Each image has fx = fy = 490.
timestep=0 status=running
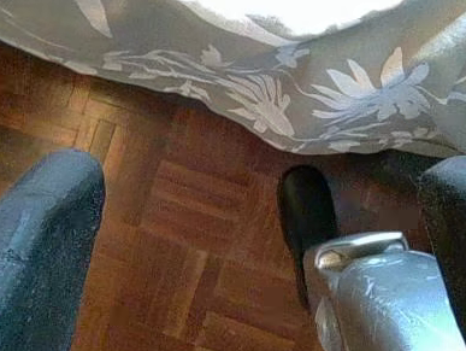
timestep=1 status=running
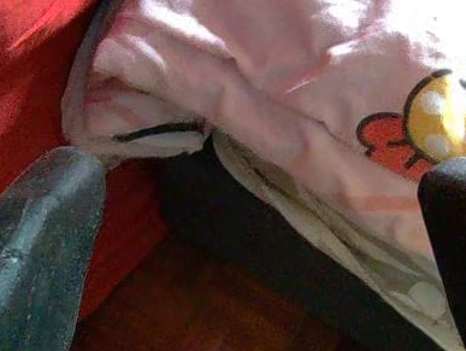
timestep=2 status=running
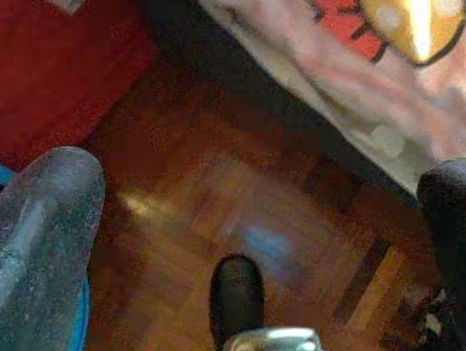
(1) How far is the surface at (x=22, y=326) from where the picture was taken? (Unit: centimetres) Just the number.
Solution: 6.5
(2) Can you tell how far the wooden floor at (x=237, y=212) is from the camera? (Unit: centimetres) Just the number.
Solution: 68.6
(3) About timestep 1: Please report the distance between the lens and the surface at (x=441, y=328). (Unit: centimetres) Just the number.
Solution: 42.6
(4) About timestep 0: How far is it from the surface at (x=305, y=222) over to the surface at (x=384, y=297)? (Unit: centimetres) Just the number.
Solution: 38.8
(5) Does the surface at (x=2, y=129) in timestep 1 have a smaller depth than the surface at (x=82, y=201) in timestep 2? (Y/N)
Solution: N
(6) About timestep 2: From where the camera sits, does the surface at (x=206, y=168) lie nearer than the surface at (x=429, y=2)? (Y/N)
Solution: N
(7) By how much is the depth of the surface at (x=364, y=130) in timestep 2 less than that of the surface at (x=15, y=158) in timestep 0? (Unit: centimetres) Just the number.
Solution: 27.3
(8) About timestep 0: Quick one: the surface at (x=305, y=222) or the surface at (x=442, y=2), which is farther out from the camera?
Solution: surface at (x=305, y=222)
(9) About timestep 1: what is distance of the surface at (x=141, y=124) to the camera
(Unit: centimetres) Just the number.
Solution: 39.4
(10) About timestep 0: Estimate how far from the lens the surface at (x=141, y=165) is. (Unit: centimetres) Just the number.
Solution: 70.2
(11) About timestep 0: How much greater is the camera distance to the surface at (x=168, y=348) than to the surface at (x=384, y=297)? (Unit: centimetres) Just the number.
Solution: 44.8
